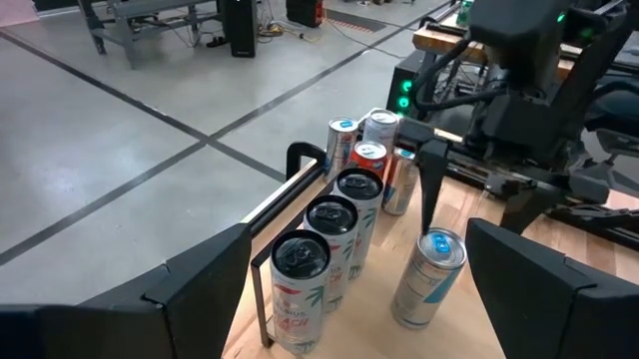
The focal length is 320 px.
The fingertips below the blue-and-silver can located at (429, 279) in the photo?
no
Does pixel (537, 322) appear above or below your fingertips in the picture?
below
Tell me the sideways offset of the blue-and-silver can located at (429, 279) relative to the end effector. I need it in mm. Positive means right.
104
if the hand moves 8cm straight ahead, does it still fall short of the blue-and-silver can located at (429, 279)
yes
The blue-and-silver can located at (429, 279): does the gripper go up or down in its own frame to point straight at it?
down
